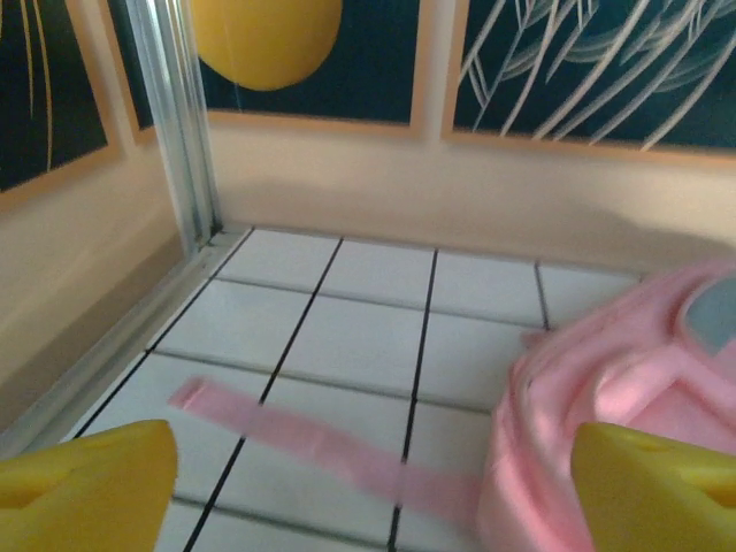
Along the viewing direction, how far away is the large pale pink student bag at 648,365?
around 24.4 cm

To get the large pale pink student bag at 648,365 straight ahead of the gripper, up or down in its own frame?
down

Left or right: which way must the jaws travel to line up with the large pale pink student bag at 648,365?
right

